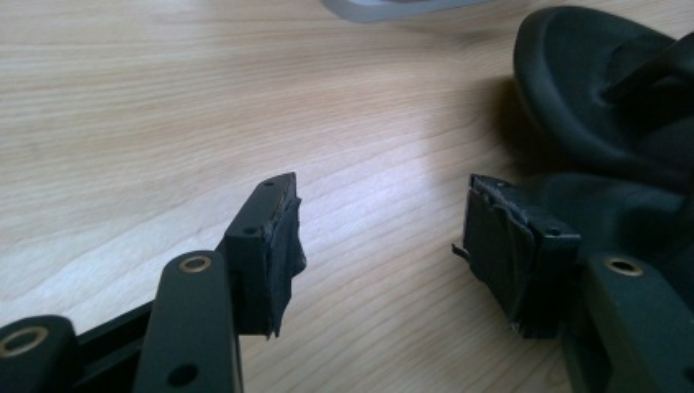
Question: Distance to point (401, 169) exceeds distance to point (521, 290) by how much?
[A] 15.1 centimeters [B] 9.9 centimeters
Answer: [B]

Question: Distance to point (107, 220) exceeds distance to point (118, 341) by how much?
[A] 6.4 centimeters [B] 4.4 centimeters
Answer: [A]

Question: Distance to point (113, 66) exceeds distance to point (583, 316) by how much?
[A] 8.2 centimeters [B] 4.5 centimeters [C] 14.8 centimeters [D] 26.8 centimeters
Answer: [A]

